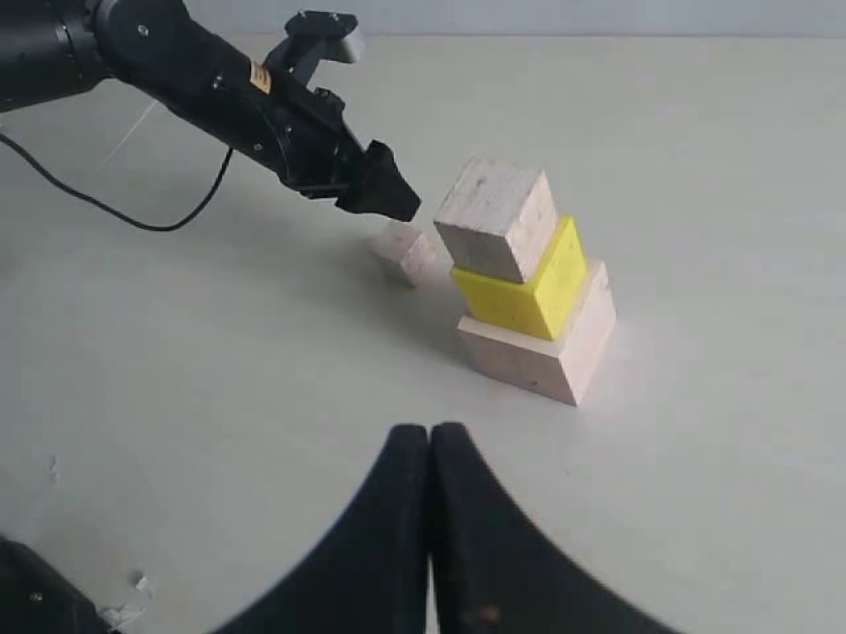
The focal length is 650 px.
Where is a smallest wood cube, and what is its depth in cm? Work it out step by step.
Location: (403, 250)
Edges: (378, 236), (425, 268)
Size in the image = sqrt((425 - 378)**2 + (268 - 236)**2) = 57 px
Actual size ~ 5.2 cm
Depth = focal length * actual size / size in the image = 650 * 5.2 / 57 = 59.3 cm
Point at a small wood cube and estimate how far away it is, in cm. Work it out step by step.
Location: (497, 217)
Edges: (480, 274), (513, 165)
Size in the image = sqrt((513 - 480)**2 + (274 - 165)**2) = 114 px
Actual size ~ 6.8 cm
Depth = focal length * actual size / size in the image = 650 * 6.8 / 114 = 38.8 cm
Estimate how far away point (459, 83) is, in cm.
74.1
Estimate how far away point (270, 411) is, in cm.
57.9
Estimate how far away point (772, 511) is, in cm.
40.5
